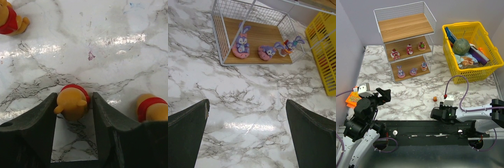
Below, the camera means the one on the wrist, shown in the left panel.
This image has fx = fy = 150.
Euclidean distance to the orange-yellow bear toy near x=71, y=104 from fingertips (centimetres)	4.1
